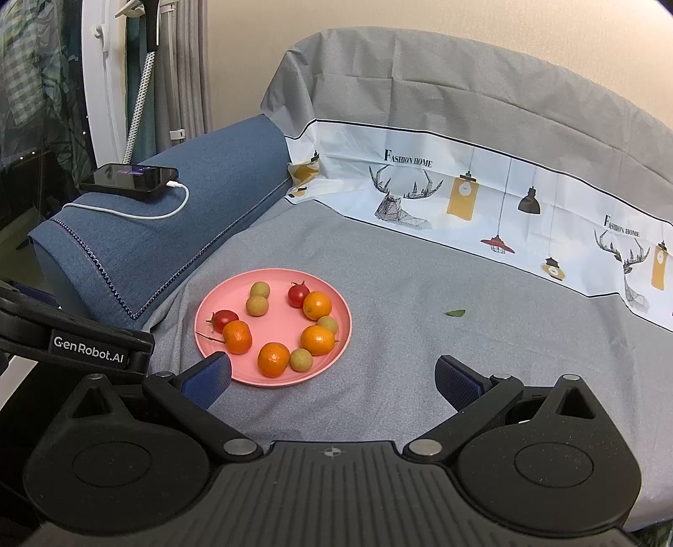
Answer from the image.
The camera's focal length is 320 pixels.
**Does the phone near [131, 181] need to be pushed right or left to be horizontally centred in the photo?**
right

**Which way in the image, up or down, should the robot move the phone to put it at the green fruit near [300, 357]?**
down

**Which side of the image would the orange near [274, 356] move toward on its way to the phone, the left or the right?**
left

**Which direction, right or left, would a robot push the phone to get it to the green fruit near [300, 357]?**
right

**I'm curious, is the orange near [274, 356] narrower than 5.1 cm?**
yes

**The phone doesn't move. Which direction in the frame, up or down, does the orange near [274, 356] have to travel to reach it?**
up

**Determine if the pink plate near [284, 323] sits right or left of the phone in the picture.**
right

